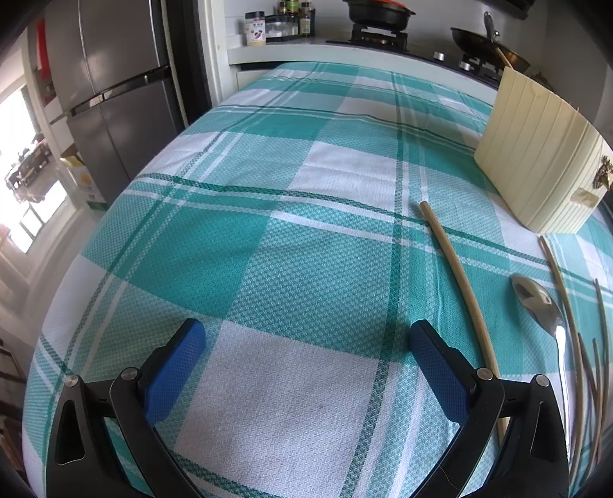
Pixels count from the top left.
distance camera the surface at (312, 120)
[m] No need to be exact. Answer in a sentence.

The camera is separated from the surface at (312, 120) by 0.25 m.

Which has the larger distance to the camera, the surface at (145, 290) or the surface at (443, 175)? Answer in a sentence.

When the surface at (145, 290) and the surface at (443, 175) are compared by camera distance, the farther is the surface at (443, 175).

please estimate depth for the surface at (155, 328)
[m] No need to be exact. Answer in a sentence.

From the look of it, the surface at (155, 328) is 0.11 m from the camera.

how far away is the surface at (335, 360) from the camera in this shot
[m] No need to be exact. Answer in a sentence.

The distance between the lens and the surface at (335, 360) is 0.10 m.

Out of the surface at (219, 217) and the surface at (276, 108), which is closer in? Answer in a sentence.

Looking at the surface at (219, 217) and the surface at (276, 108), the camera sits closer to the surface at (219, 217).

